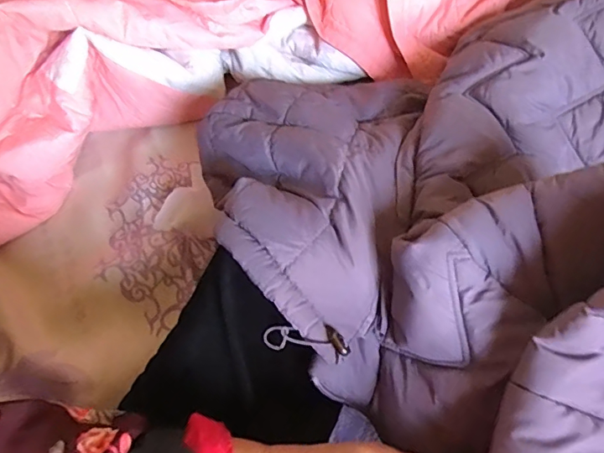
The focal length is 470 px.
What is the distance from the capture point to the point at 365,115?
50.5 centimetres

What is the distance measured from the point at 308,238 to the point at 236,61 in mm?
371

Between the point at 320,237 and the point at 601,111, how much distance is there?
0.35 m

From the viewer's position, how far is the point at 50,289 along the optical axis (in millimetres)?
540

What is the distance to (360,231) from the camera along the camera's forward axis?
364 mm

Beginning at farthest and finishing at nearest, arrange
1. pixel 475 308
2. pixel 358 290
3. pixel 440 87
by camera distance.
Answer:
pixel 440 87
pixel 358 290
pixel 475 308

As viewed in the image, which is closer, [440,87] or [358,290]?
[358,290]

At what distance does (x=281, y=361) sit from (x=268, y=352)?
0.01 meters

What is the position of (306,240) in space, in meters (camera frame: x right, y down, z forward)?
(0.005, 0.010, 0.355)

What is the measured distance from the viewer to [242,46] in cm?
59.6

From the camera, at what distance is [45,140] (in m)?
0.55

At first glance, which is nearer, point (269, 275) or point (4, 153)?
point (269, 275)

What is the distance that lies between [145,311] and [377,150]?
0.30 meters

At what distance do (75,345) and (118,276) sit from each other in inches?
3.05

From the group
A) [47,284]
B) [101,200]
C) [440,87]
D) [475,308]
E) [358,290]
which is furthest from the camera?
[101,200]

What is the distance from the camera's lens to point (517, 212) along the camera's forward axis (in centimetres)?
33.1

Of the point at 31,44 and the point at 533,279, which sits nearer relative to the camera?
the point at 533,279

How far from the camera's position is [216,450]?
28.6cm

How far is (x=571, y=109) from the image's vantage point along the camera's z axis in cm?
47.7

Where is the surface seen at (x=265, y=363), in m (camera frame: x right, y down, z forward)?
(-0.024, 0.096, 0.345)

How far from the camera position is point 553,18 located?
1.553 feet

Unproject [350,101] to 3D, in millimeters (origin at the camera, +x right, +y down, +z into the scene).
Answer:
(56, -143, 523)

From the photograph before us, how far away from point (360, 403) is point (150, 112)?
0.42 meters
